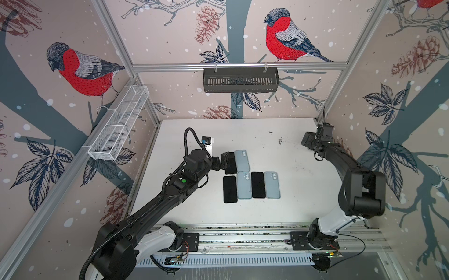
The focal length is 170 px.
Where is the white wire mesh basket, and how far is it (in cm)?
(106, 146), 71.2 cm
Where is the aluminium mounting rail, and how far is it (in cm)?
(239, 239), 76.4 cm
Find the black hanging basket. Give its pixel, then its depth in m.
(225, 80), 1.102 m
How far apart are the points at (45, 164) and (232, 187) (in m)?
0.726
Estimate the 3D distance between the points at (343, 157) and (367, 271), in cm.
50.5
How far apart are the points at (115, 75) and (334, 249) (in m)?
1.302
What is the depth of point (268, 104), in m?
1.215
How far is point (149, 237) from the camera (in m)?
0.541
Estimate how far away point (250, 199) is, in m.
0.869
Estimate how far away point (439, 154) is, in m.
0.534
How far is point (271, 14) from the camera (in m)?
0.812
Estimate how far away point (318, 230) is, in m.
0.648
